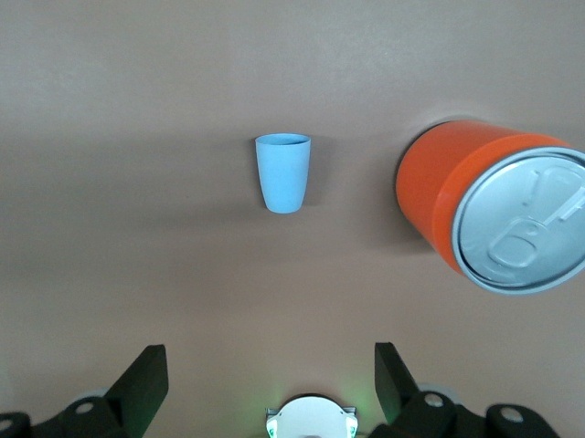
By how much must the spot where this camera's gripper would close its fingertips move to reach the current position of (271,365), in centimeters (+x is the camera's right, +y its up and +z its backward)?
(-3.6, -22.6, -53.0)

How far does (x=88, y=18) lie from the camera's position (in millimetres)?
484

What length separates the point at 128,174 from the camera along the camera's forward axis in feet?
1.845

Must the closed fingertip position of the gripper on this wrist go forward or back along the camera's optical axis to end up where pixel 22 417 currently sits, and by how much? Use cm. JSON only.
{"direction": "back", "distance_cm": 6.4}

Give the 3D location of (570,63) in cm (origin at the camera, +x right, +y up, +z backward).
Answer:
(38.5, 22.0, -48.9)

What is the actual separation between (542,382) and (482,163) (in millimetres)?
590

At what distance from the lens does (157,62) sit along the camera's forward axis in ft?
1.646

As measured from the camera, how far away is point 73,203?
581 mm

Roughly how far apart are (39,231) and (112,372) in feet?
1.046

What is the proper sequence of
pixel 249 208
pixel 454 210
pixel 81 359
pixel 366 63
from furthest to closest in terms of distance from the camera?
1. pixel 81 359
2. pixel 249 208
3. pixel 366 63
4. pixel 454 210

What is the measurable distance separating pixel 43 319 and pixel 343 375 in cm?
58.8

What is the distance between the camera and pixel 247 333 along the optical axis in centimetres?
66.7

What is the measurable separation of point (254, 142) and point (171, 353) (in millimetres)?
446

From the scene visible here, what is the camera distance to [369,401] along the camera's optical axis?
2.366 ft

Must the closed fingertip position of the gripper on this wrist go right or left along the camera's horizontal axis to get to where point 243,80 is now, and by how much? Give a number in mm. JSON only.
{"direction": "left", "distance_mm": 63}

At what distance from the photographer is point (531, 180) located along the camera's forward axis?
34.4cm

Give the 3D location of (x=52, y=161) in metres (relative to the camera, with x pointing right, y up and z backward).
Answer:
(-0.385, 0.093, -0.557)

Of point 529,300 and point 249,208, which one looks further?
point 529,300

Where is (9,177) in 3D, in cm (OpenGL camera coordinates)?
(-46.3, 7.0, -56.8)

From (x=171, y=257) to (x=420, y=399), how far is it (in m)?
0.568

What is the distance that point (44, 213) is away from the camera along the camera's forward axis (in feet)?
1.933

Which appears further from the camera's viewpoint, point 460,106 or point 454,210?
point 460,106

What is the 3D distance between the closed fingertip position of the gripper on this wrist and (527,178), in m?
0.316

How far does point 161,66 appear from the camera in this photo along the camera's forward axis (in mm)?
504

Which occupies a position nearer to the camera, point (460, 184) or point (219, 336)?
point (460, 184)

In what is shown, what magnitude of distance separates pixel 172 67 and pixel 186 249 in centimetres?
29.0

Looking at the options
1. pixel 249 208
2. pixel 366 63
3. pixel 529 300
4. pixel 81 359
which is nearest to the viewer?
pixel 366 63
